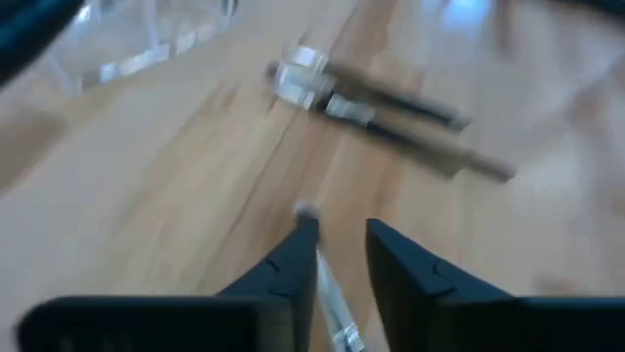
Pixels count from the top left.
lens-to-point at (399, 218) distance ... 180 mm
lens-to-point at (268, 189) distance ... 172 mm
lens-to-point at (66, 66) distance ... 187 mm
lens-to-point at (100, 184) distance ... 153 mm
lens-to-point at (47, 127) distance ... 163 mm
